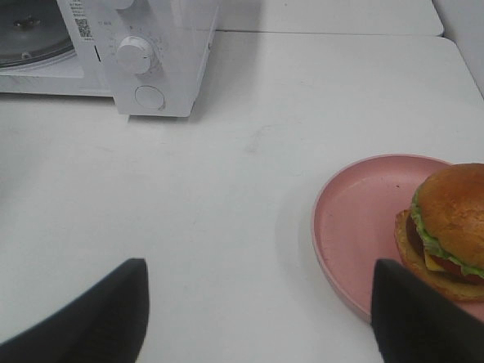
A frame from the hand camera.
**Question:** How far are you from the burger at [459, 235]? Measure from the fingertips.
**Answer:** approximately 251 millimeters

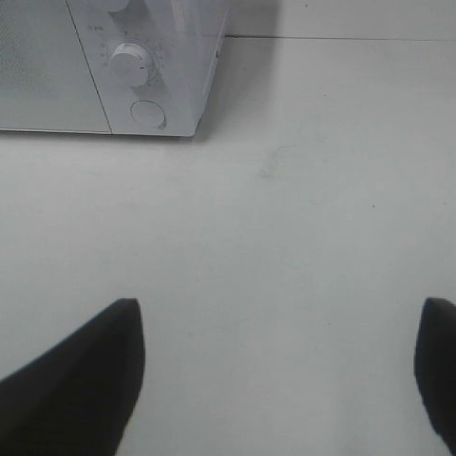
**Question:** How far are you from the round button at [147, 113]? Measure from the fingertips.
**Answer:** approximately 426 millimeters

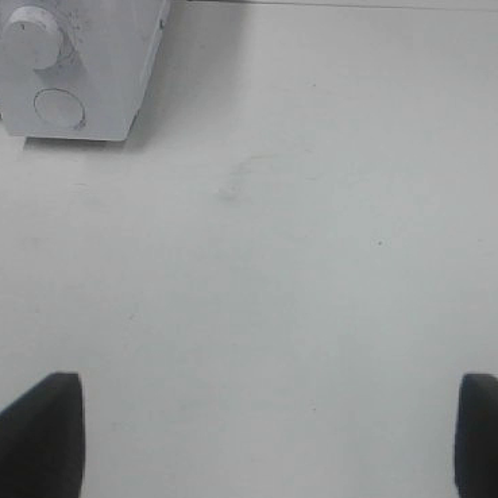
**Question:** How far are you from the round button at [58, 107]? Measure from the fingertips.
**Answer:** approximately 429 millimeters

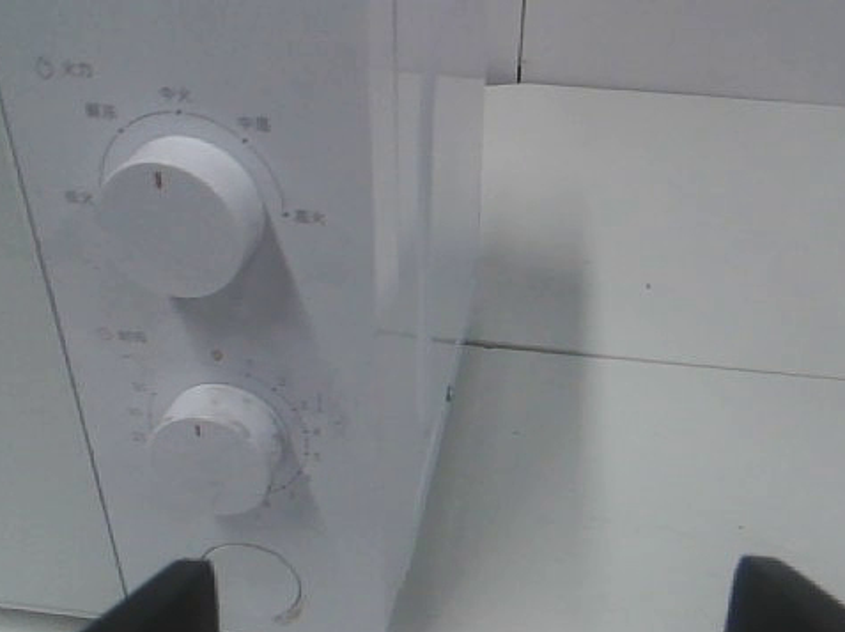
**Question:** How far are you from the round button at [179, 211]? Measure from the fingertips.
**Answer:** approximately 139 millimeters

